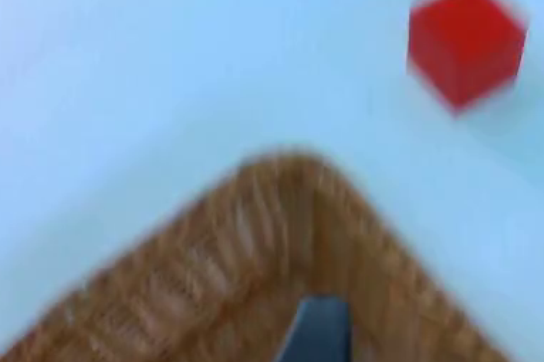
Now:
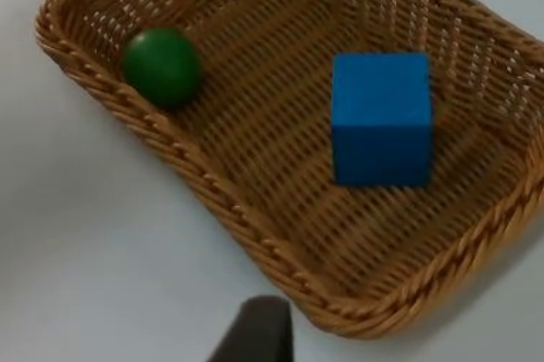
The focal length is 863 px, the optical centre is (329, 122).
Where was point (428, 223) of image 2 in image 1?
out of view
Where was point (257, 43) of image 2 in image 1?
out of view
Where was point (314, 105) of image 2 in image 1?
out of view
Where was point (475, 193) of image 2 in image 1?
out of view
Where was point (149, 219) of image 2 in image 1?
out of view
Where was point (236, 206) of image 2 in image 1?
out of view
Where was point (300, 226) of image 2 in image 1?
out of view
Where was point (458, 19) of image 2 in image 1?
out of view
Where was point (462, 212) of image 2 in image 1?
out of view
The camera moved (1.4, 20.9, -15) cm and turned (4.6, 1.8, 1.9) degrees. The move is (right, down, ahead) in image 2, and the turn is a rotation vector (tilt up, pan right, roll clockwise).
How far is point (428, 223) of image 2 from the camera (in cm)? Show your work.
In image 1: out of view, so can't triangulate
Depth by eye ≈ 44.3 cm
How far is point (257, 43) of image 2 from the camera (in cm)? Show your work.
In image 1: out of view, so can't triangulate
Depth by eye ≈ 53.6 cm
